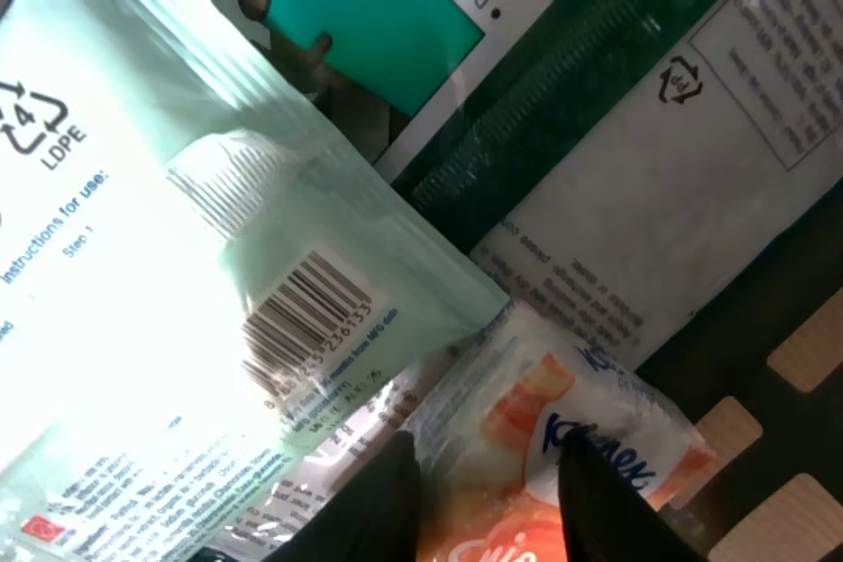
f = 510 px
The pale green packet located at (160, 306) is the target. How far do I shift sideways and vertically to align (cm)? Format: JSON Positive means right and down.
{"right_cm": -5.1, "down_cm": -3.4}

Where do I need to move, side to side and up and down, to be pointing at the barcode located at (305, 320) (cm)? Format: JSON Use signs: + is right and down.
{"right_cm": -2.9, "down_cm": -3.0}

